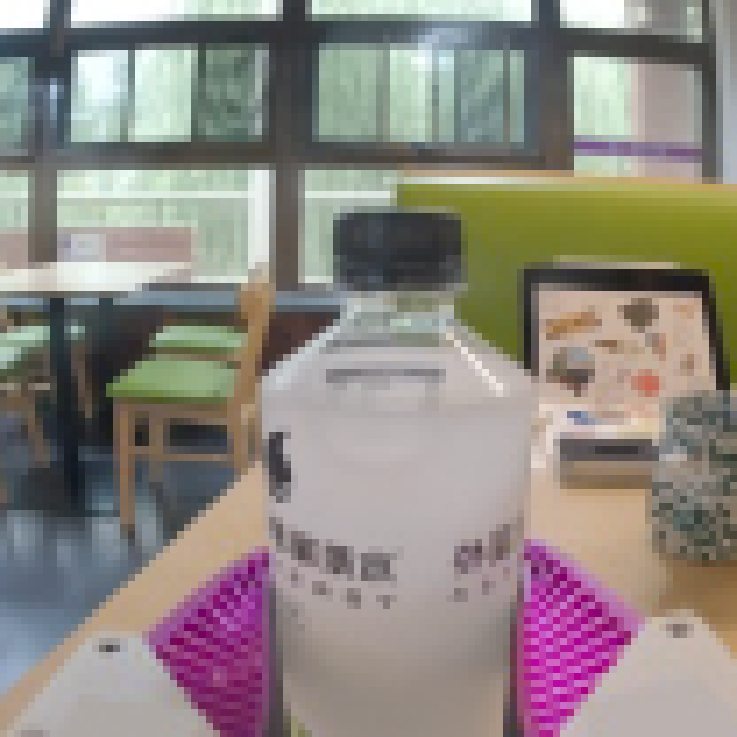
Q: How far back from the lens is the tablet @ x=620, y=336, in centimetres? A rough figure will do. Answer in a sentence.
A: In this image, the depth of the tablet @ x=620, y=336 is roughly 69 cm.
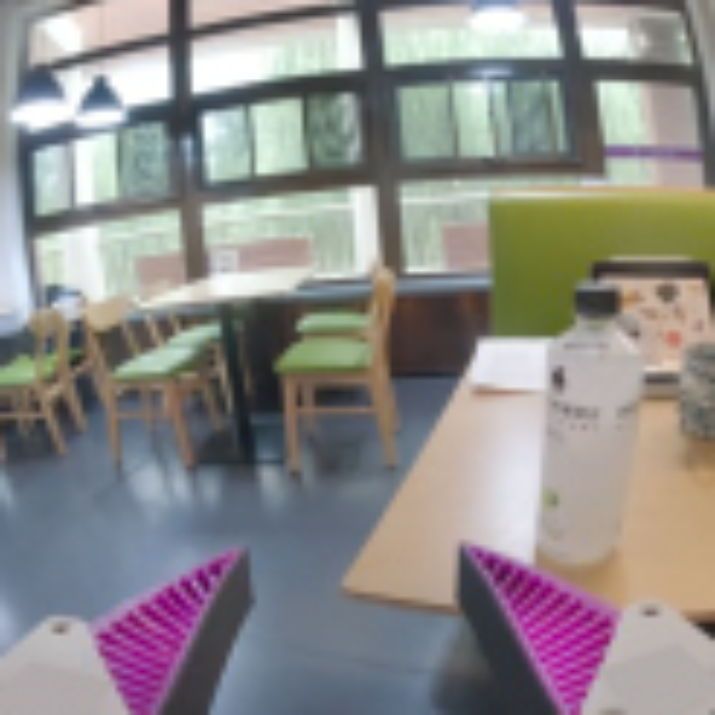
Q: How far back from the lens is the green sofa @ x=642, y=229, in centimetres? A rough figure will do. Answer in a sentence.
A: In this image, the depth of the green sofa @ x=642, y=229 is roughly 125 cm.
